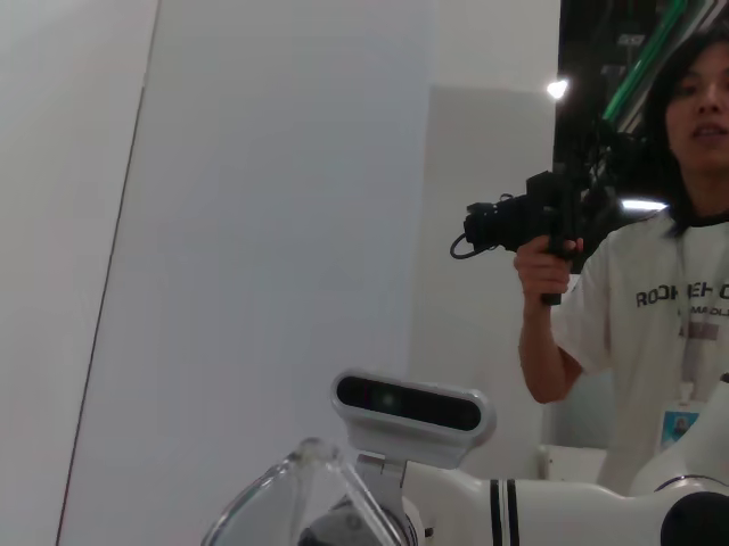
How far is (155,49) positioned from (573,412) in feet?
4.862

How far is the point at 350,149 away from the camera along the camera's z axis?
959 mm

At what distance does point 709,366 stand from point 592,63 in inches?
146.61

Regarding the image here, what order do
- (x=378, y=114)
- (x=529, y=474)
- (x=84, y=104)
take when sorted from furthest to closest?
(x=529, y=474) → (x=378, y=114) → (x=84, y=104)

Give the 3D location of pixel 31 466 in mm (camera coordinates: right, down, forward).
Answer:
(-345, 203, 742)

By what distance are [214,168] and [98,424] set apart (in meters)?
0.360

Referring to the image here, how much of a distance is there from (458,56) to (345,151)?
138.1 cm

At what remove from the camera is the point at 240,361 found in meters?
0.864

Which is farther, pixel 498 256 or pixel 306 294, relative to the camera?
pixel 498 256

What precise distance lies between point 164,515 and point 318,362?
0.249 m

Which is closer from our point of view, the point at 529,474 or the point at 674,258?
the point at 674,258

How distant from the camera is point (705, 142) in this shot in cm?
102.8

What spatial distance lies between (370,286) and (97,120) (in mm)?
392

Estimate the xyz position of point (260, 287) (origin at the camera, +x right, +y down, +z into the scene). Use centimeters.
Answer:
(-12.5, 1.4, 89.5)

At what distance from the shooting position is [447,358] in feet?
6.282

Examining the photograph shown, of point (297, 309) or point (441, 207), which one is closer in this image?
point (297, 309)

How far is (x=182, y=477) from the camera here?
2.693 feet

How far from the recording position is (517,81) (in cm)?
217.0

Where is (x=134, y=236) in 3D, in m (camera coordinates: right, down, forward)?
(-0.289, -0.052, 0.908)

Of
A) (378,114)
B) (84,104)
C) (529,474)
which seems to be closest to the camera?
(84,104)

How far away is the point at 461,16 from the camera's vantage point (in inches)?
87.86

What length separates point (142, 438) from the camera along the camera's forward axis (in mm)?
834

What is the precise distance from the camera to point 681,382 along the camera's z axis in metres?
1.052
